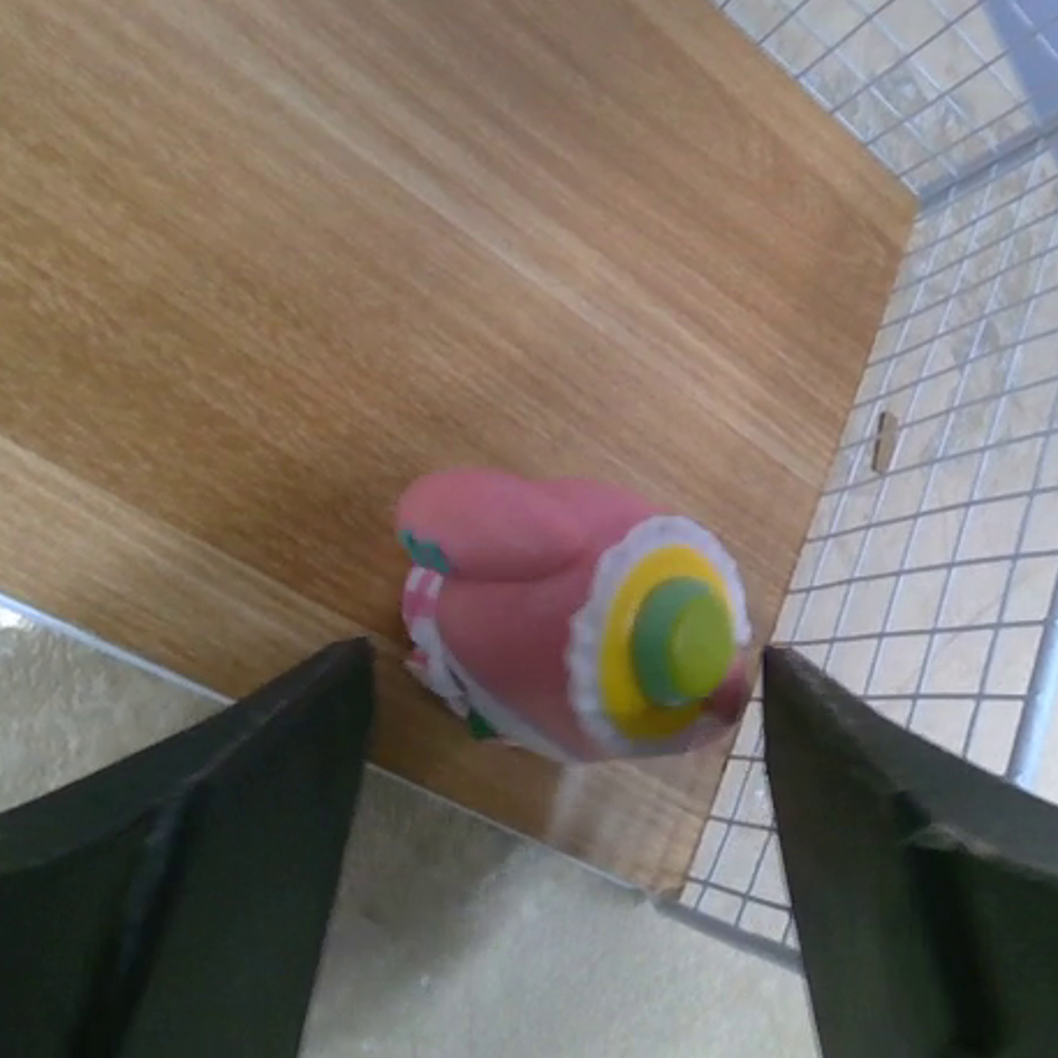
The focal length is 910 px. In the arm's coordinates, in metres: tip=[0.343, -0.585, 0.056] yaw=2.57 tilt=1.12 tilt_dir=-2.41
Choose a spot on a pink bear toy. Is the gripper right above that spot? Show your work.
Pink bear toy: at (575, 614)
Where the gripper would land: (562, 668)
Gap right in the picture ≈ -0.016 m
Gap up in the picture ≈ 0.004 m
Picture right, in the arm's axes = (cos(yaw), sin(yaw)) = (cos(2.57), sin(2.57)) = (-0.841, 0.541)
Picture up, in the arm's axes = (-sin(yaw), cos(yaw)) = (-0.541, -0.841)
Move = gap right × picture right + gap up × picture up = -0.016 × (-0.841, 0.541) + 0.004 × (-0.541, -0.841) = (0.011, -0.012) m
Target = tip + move = (0.343, -0.585) + (0.011, -0.012) = (0.354, -0.597) m
Length of the move = √(0.011² + (-0.012)²) = 0.016 m
Lined up (within 0.02 m)? 0.016 < 0.02, so yes
